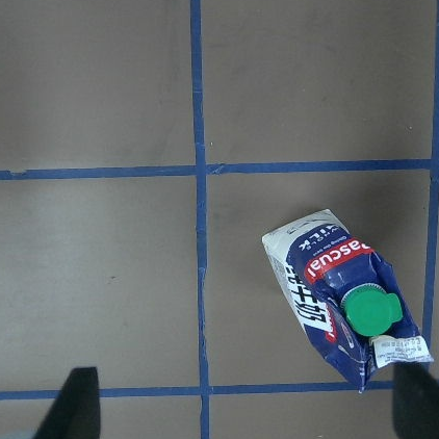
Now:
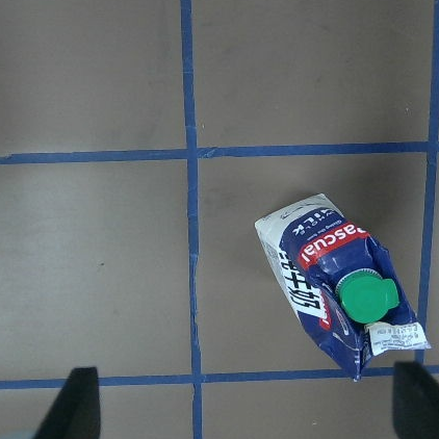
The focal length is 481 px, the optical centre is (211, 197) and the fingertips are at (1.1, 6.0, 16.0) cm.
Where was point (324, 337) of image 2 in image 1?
[329, 350]
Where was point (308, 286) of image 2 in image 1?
[314, 300]
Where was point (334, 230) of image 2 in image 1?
[339, 246]
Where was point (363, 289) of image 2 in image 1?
[368, 303]
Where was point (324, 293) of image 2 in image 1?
[329, 307]
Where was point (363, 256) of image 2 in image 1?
[367, 271]
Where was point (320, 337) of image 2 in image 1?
[326, 350]
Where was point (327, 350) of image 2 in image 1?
[332, 362]
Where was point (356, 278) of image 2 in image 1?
[360, 292]
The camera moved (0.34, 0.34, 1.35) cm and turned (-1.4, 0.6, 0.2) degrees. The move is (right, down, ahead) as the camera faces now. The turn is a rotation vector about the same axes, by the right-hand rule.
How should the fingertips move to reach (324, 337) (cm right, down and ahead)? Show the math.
Match in image 1: (329, 350)
Lens distortion: small
Without the rotation = (329, 350) rotated by (1.4, -0.6, -0.2) degrees = (323, 336)
Shift in x = 323 - 324 = -1 px, too small to triangulate
Estimated depth ≈ 35.0 cm
Right of the camera = (x - centre x) * depth / focal length = (324 - 211) * 35.0 / 481 = 8.2 cm
Down from the camera = (y - centre y) * depth / focal length = (337 - 197) * 35.0 / 481 = 10.2 cm
Offset = (right, down, depth) - fingertips = (8.2, 10.2, 35.0) - (1.1, 6.0, 16.0) = (7.1, 4.2, 19.0) cm
Would the fingertips close on that exact spot? no
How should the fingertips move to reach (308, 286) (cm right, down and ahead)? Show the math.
Match in image 1: (314, 300)
Lens distortion: small
Without the rotation = (314, 300) rotated by (1.4, -0.6, -0.2) degrees = (309, 287)
Shift in x = 309 - 308 = 1 px, too small to triangulate
Estimated depth ≈ 36.6 cm
Right of the camera = (x - centre x) * depth / focal length = (308 - 211) * 36.6 / 481 = 7.4 cm
Down from the camera = (y - centre y) * depth / focal length = (286 - 197) * 36.6 / 481 = 6.8 cm
Offset = (right, down, depth) - fingertips = (7.4, 6.8, 36.6) - (1.1, 6.0, 16.0) = (6.3, 0.8, 20.6) cm
Would the fingertips close on that exact spot? no
